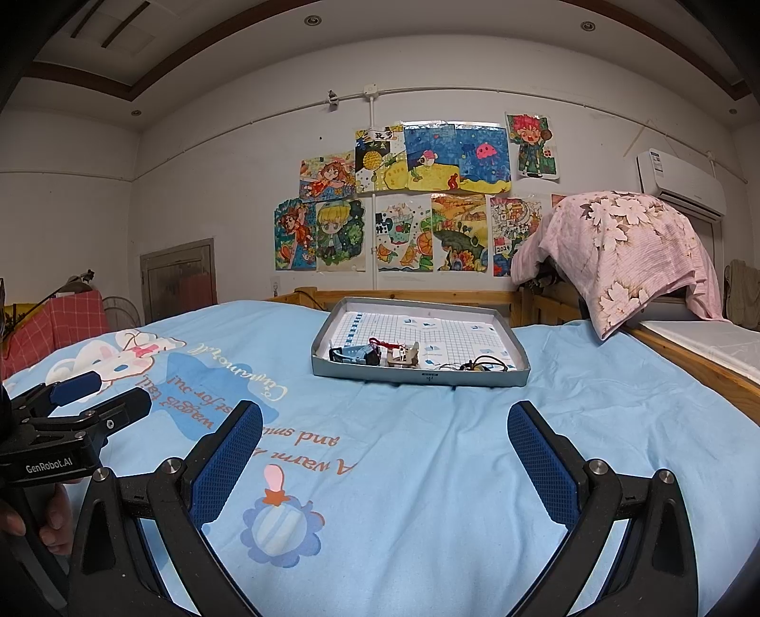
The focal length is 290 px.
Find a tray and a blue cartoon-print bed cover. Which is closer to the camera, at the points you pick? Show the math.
Tray: pixel (450, 332), depth ≈ 58.1 cm
Blue cartoon-print bed cover: pixel (386, 500), depth ≈ 20.2 cm
Comparison: 20.2 < 58.1
Answer: blue cartoon-print bed cover
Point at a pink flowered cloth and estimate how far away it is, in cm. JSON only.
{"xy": [626, 249], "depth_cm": 44.9}
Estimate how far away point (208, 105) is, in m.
1.372
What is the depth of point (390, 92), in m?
1.177
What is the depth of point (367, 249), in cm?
136.8
